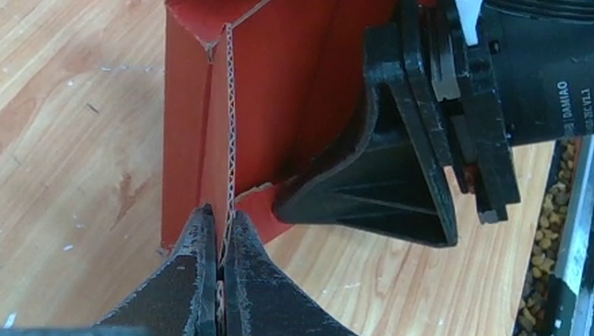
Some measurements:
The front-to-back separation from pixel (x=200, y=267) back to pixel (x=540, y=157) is 283 mm.
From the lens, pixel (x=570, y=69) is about 188 mm away.
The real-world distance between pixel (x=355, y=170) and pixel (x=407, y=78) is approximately 52 mm.
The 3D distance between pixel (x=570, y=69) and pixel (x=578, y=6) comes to 20 mm.
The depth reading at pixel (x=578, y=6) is 187 mm.
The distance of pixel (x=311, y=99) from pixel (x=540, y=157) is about 218 mm.
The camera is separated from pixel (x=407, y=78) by 175 mm.
